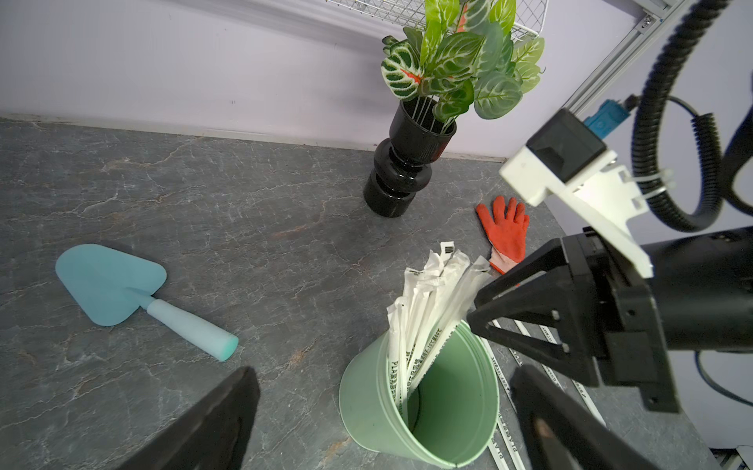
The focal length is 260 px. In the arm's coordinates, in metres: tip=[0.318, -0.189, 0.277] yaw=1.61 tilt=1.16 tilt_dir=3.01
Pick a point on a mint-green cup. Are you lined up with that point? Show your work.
Mint-green cup: pixel (469, 387)
Going straight down, the gripper lands at: (295, 428)
Gap right in the image ≈ 0.121 m
Gap up in the image ≈ 0.020 m
Image right, in the arm's axes = (cos(yaw), sin(yaw)) = (cos(1.61), sin(1.61)) = (-0.039, 0.999)
Image up, in the arm's axes = (-sin(yaw), cos(yaw)) = (-0.999, -0.039)
Move = gap right × image right + gap up × image up = 0.121 × (-0.039, 0.999) + 0.020 × (-0.999, -0.039) = (-0.025, 0.120) m
Target = tip + move = (0.318, -0.189) + (-0.025, 0.120) = (0.293, -0.069) m
Length of the move = √((-0.025)² + 0.120²) = 0.123 m
Lined up (within 0.02 m)? 0.123 ≥ 0.02, so no
